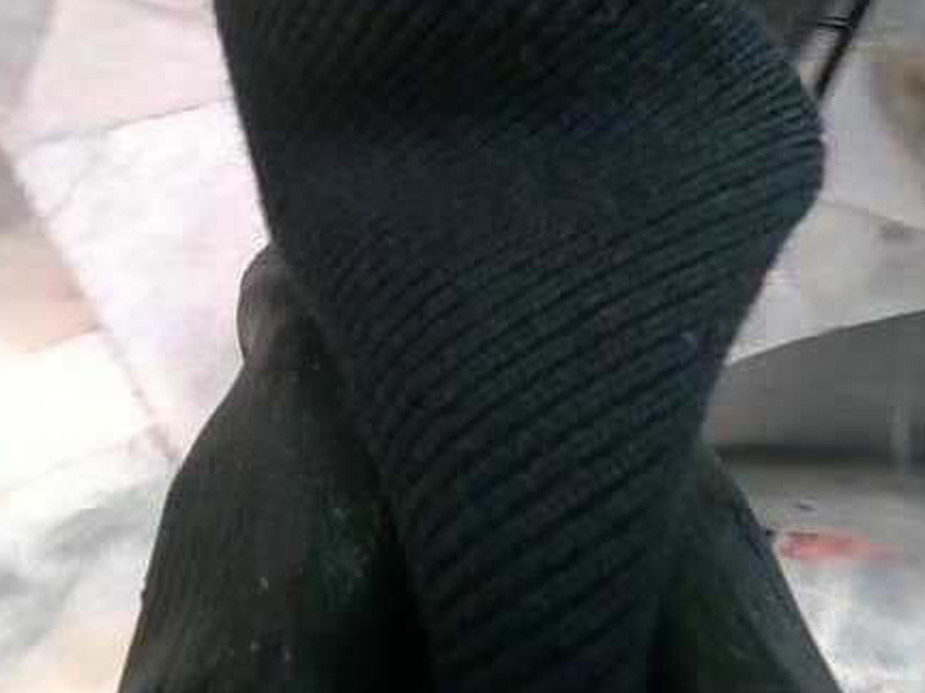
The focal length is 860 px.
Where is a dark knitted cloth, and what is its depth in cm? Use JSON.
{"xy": [537, 168], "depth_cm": 5.7}
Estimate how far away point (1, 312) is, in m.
0.811
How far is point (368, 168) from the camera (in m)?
0.061
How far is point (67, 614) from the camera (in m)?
0.713
